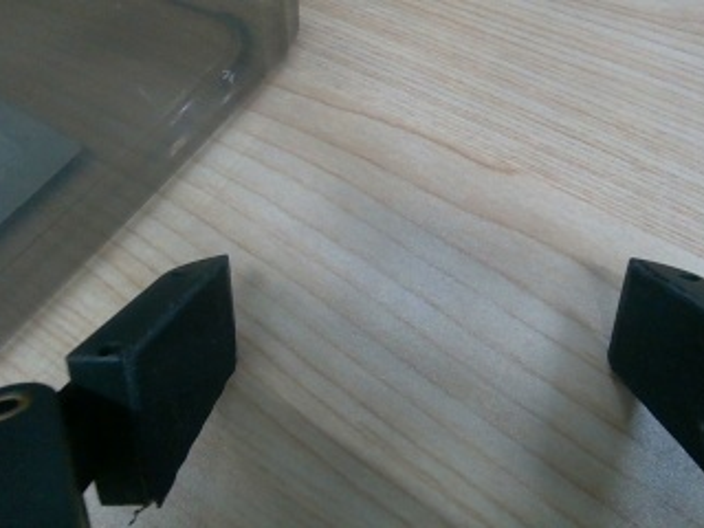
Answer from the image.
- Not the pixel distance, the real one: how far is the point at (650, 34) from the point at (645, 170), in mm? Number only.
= 56
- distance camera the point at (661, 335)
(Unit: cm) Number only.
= 7.5
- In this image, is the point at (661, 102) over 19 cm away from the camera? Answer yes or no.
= no
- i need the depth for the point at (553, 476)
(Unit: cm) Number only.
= 8.8
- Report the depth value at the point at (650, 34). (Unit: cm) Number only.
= 14.4
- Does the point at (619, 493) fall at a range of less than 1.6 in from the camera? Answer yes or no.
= no
